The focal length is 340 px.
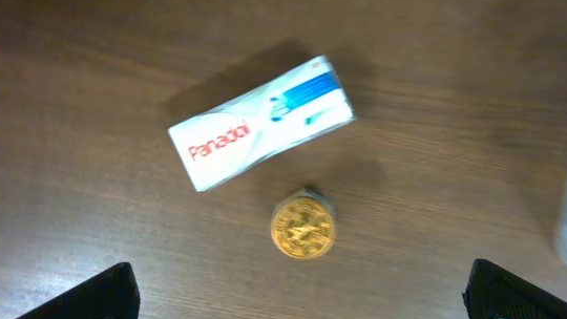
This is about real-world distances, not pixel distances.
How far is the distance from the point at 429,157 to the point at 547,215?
0.102 m

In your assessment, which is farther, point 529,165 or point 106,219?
point 106,219

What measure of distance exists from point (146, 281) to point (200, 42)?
0.639 feet

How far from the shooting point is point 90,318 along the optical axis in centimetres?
7.8

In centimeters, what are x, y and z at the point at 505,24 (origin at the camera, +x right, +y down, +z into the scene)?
(17.2, -10.5, 25.2)

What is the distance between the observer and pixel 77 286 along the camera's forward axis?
80 mm

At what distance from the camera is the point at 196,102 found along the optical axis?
0.898ft

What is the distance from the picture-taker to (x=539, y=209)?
0.818ft

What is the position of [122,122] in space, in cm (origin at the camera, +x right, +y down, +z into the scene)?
(-12.8, -3.0, 27.9)

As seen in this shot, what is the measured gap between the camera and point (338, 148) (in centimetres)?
26.3

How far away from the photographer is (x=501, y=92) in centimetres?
25.2

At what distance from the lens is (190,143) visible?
242 millimetres

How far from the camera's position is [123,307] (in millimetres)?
90

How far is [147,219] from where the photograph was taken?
10.93 inches

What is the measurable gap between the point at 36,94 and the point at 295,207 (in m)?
0.234

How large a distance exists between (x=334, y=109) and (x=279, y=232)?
0.294 ft

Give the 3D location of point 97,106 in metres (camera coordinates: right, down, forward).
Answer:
(-0.149, -0.042, 0.281)

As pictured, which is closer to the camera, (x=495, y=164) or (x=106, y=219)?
(x=495, y=164)

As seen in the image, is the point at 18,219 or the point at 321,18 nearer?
the point at 321,18

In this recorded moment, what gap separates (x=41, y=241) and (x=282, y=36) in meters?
0.255

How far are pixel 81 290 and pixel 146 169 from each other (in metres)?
0.210
